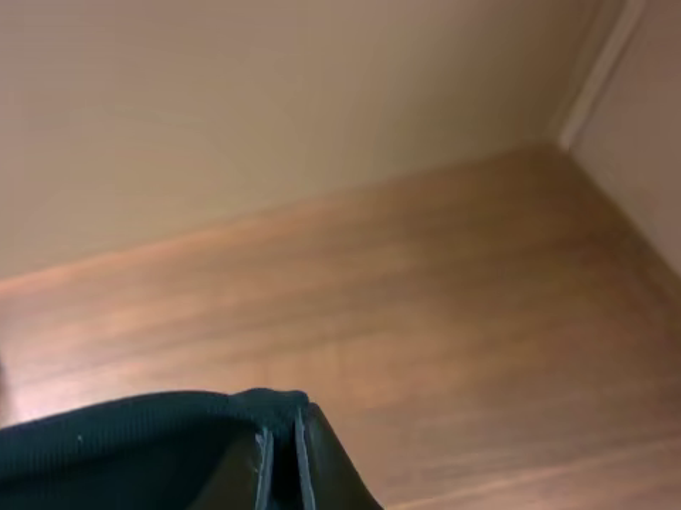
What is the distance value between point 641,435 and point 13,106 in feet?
2.83

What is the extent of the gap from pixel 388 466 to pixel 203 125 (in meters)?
0.52

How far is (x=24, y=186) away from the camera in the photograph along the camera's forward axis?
0.64 metres

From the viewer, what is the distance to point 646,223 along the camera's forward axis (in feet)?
2.35

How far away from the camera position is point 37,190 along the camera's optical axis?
654 millimetres

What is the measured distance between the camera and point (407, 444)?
1.878 ft

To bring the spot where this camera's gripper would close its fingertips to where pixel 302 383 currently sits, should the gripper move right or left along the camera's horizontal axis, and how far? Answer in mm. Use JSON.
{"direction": "left", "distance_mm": 43}

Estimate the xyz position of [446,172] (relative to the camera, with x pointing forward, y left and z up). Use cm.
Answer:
(85.3, -18.7, 15.0)

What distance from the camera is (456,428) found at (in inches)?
22.89

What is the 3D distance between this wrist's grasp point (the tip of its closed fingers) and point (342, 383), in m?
0.55

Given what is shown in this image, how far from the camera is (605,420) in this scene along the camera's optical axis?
0.58m

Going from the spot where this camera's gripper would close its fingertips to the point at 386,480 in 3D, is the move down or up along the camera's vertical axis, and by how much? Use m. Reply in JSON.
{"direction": "down", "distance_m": 0.231}

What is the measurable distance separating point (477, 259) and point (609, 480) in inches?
12.69

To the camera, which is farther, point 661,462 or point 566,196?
point 566,196

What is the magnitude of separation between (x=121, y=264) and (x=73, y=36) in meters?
0.40

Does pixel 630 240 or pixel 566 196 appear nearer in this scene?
pixel 630 240

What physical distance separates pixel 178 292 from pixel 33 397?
26.0 cm

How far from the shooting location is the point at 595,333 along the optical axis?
2.116 ft

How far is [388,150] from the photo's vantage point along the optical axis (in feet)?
2.57

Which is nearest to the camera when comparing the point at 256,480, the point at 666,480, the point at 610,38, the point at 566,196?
the point at 256,480

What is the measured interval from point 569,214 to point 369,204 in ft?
1.04

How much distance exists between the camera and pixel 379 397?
0.61 metres

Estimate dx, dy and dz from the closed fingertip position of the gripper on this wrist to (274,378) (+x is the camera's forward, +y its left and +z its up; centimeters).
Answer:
(53.9, 8.3, -13.8)

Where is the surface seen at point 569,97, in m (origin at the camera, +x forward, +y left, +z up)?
(0.785, -0.369, 0.257)

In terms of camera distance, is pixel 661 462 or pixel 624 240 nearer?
pixel 661 462

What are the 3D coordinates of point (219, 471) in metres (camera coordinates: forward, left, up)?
(0.063, 0.017, -0.030)

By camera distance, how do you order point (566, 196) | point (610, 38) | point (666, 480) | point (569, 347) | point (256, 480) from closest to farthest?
point (256, 480), point (666, 480), point (569, 347), point (610, 38), point (566, 196)
